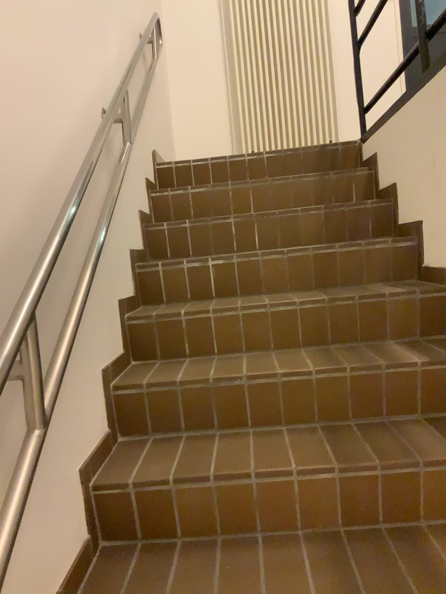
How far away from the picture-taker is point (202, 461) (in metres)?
1.33

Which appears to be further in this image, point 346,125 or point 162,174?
point 346,125

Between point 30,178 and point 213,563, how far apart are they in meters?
0.99

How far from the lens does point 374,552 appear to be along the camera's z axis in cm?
116

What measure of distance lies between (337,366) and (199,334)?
532 millimetres

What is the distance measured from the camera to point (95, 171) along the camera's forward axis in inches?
63.9

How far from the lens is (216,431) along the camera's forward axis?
1531 millimetres

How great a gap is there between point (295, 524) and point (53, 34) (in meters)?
1.45

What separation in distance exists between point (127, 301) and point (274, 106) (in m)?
2.60

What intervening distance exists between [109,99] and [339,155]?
1404mm

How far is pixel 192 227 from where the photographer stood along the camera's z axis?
2.37 metres

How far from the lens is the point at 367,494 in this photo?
1269mm

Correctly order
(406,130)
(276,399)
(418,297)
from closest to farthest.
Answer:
(276,399) < (418,297) < (406,130)

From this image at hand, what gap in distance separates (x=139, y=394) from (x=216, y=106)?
3074 mm

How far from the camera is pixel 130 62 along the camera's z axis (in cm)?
241

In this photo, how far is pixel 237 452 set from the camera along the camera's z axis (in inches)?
53.2

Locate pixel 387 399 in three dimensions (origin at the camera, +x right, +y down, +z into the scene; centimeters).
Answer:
(51, 33, 152)

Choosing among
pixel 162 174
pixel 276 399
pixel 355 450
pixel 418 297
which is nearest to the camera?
pixel 355 450

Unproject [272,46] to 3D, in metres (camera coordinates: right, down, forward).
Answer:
(0.39, -1.89, 3.84)

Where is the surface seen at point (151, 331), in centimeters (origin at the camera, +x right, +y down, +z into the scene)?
(-26, 15, 182)

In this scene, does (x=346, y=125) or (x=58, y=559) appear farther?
(x=346, y=125)

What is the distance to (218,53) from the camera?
398 cm

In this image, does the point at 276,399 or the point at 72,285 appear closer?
the point at 72,285
